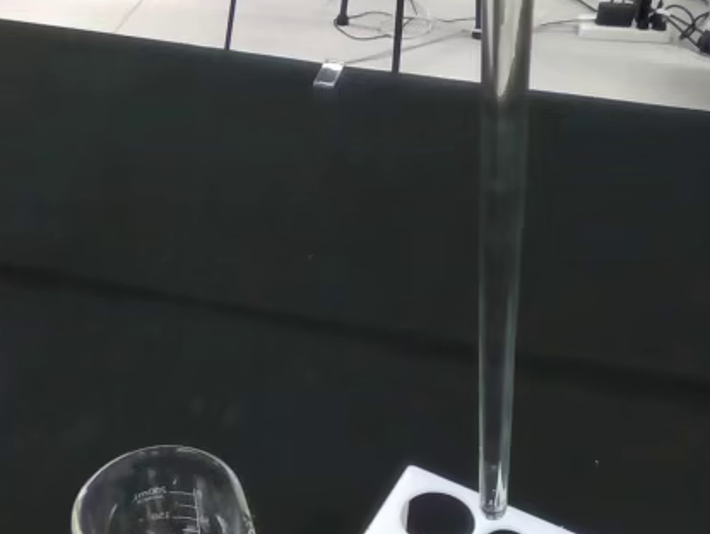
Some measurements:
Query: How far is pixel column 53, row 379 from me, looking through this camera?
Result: about 0.603 meters
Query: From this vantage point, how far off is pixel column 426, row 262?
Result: about 0.703 meters
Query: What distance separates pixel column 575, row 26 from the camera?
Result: about 2.772 meters
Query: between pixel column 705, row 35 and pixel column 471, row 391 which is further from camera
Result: pixel column 705, row 35
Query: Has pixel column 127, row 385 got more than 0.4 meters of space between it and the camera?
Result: yes
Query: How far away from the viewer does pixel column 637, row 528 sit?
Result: about 0.534 meters
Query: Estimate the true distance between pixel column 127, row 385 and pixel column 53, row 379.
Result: about 0.043 meters
